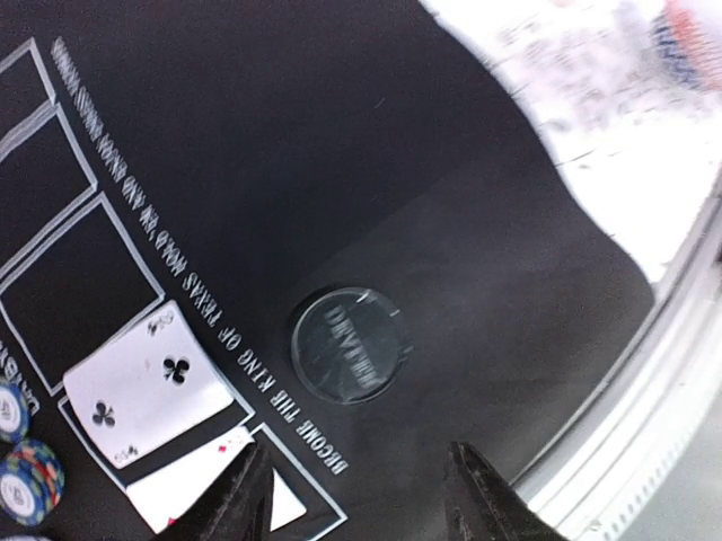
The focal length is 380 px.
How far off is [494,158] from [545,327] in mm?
113

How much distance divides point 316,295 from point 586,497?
25.7 centimetres

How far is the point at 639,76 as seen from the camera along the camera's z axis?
0.290 meters

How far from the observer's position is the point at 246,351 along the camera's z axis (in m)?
0.190

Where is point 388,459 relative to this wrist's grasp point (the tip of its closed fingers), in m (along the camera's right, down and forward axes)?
(0.017, 0.054, 0.097)

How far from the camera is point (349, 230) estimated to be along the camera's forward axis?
207 millimetres

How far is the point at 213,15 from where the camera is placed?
20.6 cm

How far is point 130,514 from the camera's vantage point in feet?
0.532

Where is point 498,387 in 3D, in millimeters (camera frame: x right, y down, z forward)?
(82, 71, 207)

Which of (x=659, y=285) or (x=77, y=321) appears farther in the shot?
(x=659, y=285)

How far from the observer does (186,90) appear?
197 mm

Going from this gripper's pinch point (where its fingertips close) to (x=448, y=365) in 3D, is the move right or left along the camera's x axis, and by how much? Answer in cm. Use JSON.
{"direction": "right", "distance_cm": 5.1}

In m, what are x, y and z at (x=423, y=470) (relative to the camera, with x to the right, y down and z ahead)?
(0.036, 0.113, 0.189)

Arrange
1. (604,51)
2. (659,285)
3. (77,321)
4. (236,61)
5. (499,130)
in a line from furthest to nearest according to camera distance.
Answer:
(604,51), (659,285), (499,130), (236,61), (77,321)

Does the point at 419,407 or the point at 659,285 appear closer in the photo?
the point at 419,407

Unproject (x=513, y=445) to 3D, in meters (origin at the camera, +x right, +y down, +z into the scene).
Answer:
(0.092, 0.106, 0.197)

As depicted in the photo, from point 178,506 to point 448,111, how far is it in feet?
0.940

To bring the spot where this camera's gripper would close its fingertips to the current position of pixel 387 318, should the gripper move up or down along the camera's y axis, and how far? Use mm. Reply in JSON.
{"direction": "up", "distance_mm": 24}

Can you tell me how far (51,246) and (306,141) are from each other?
162mm

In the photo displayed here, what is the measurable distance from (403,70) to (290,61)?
0.073 meters

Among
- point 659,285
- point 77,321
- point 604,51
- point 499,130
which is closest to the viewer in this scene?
point 77,321

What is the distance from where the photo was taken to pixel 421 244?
0.215m

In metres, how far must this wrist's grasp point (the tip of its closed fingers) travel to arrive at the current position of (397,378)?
0.109

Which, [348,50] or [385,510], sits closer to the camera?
[385,510]

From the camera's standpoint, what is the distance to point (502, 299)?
0.722 feet

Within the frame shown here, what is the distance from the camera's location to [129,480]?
0.165 metres

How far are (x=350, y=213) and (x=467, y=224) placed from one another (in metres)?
0.071
